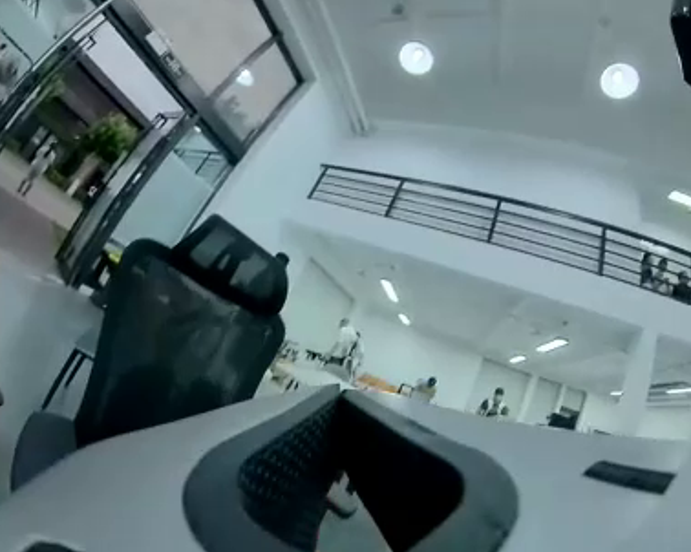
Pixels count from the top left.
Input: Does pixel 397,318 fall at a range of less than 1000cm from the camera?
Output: yep
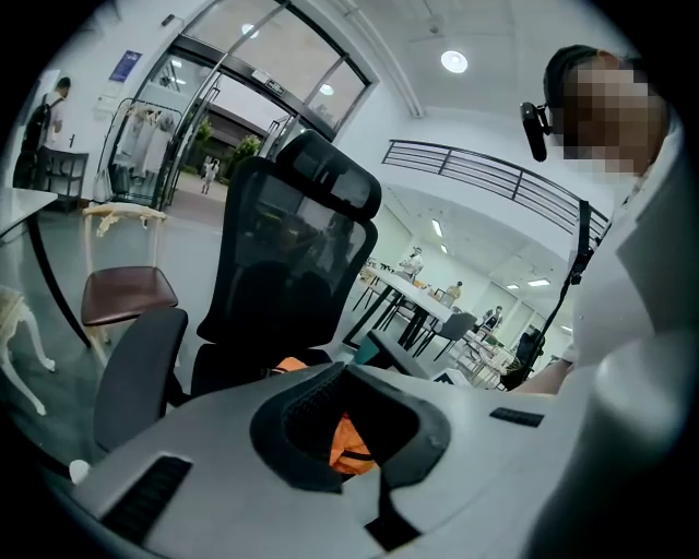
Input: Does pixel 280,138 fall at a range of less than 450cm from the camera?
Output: yep
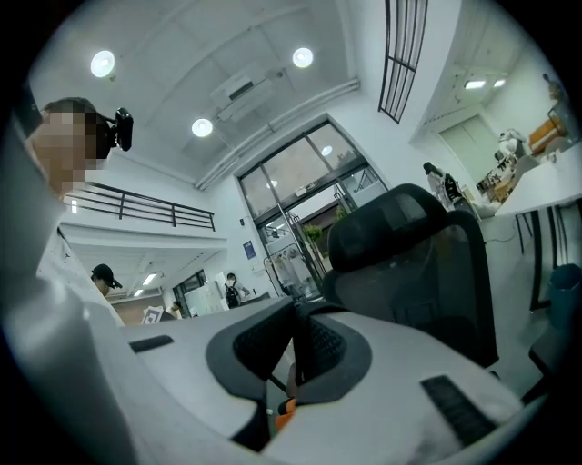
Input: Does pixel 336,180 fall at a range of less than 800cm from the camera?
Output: yep
